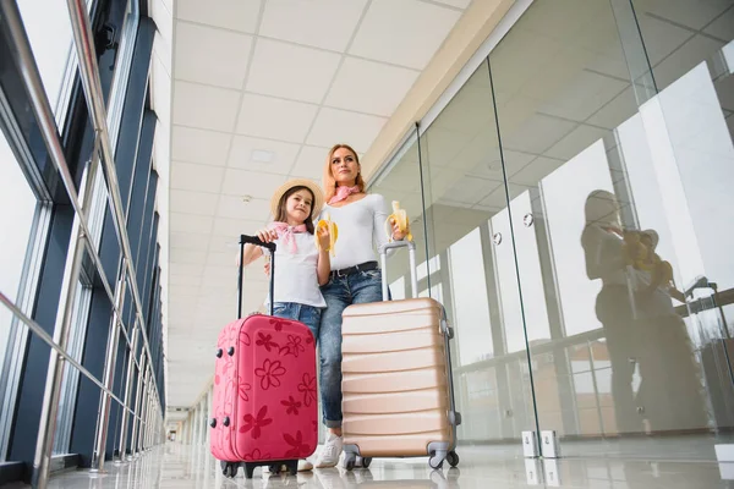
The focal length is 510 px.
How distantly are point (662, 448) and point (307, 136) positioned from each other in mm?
3537

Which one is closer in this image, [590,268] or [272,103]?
[590,268]

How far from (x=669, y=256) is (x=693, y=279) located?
15 cm

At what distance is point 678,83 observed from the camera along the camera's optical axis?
1.88 m

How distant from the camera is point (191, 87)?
12.7 ft

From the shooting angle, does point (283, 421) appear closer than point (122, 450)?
Yes

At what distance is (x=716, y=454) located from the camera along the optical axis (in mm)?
1577

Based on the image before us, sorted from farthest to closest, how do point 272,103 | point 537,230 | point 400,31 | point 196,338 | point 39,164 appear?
1. point 196,338
2. point 272,103
3. point 400,31
4. point 537,230
5. point 39,164

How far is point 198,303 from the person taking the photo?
956cm

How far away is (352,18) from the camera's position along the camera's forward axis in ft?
10.8

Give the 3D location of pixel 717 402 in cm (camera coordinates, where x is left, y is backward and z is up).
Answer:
(-111, -163, -50)

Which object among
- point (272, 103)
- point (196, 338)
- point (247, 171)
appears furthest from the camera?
point (196, 338)

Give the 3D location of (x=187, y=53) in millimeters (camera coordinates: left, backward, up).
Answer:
(1234, -3537, 1319)

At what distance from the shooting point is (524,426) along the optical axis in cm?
258

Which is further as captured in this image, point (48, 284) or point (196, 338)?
point (196, 338)

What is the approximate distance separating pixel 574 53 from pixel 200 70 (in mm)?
2532

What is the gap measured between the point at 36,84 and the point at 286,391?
1203 mm

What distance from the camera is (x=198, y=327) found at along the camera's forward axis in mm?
11391

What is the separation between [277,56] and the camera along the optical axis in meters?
3.59

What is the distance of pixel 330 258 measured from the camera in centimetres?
208

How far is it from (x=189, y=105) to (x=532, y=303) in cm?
303

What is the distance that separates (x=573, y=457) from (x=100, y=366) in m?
2.37

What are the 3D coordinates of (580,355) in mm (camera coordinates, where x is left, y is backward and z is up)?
(-940, -2262, -488)
